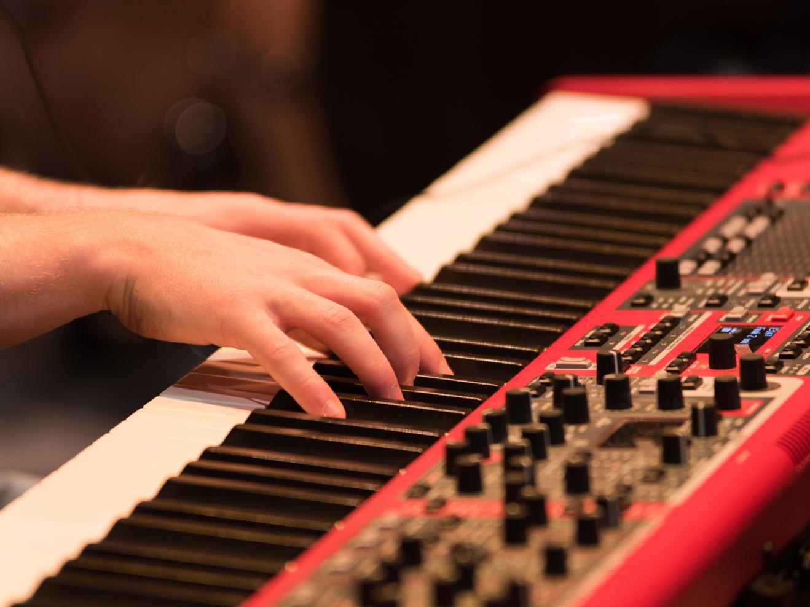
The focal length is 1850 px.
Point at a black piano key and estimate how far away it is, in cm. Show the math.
Position in the image: (322, 444)
Endpoints: (228, 433), (418, 454)
Span in the image = sqrt((418 - 228)^2 + (454 - 433)^2) = 191 px
True span ≈ 8.3 cm
Distance = focal length * true span / span in the image = 1850 * 8.3 / 191 = 80.4 cm
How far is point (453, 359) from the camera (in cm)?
90.2
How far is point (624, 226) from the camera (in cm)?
108.8
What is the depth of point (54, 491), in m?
0.791
